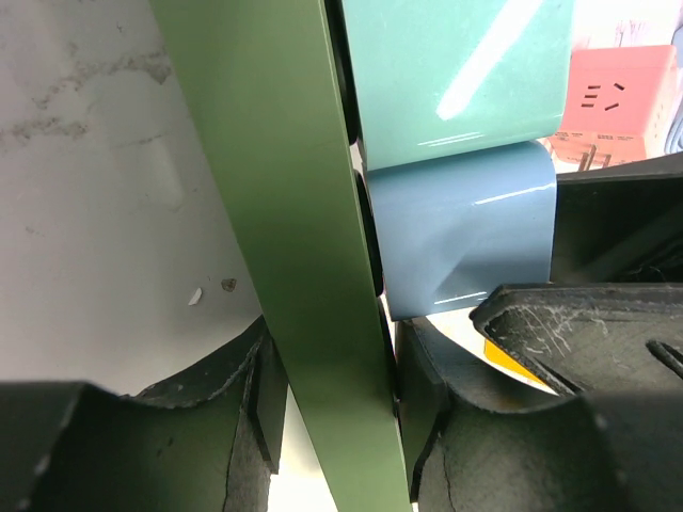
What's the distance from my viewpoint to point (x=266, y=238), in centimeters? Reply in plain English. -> Point (x=266, y=238) is at a depth of 9.2 centimeters.
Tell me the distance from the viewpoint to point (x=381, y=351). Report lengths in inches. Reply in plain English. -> Along the camera's viewing axis, point (x=381, y=351) is 4.4 inches out.
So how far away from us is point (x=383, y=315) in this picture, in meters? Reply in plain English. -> In camera coordinates, point (x=383, y=315) has a depth of 0.111 meters.
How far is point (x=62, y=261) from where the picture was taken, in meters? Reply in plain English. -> Seen from the camera, point (x=62, y=261) lies at a depth of 0.099 meters.
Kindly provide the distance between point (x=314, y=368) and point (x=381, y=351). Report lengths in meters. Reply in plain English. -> A string stretched from point (x=314, y=368) to point (x=381, y=351) would measure 0.019 meters.
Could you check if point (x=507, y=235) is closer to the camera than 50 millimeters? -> no
